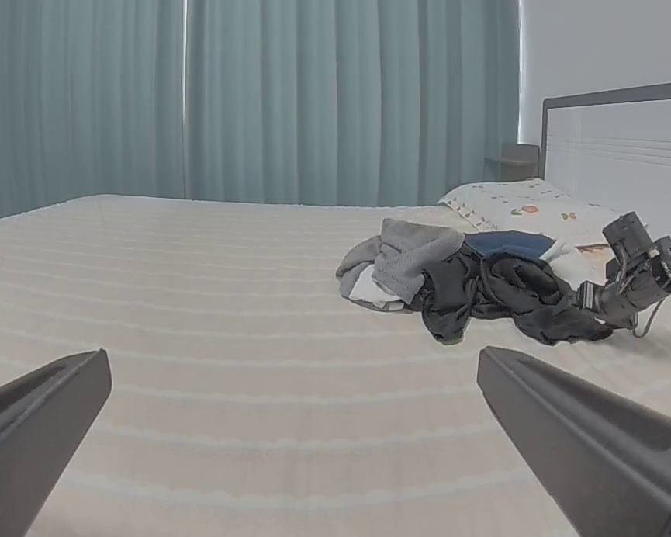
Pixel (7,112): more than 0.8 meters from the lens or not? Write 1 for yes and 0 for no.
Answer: 1
